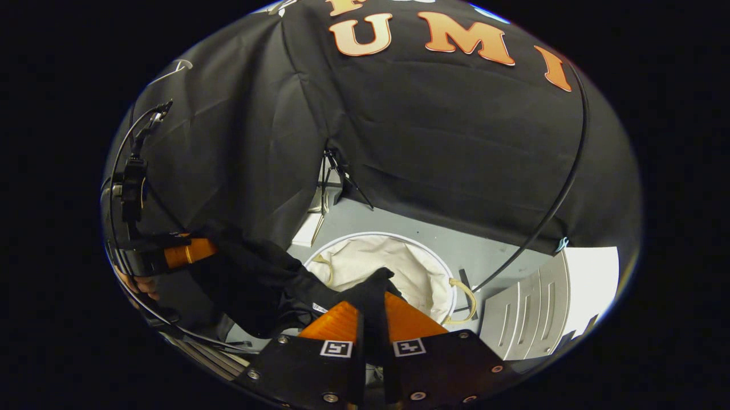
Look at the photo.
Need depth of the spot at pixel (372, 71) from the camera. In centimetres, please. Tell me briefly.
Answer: 55.3 centimetres, roughly.
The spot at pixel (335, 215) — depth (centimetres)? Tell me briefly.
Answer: About 95.1 centimetres.
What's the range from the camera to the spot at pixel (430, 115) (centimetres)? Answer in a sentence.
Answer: The camera is 59.0 centimetres from the spot at pixel (430, 115).
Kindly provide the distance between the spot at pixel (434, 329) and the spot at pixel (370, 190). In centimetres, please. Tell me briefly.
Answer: Roughly 93.0 centimetres in a straight line.
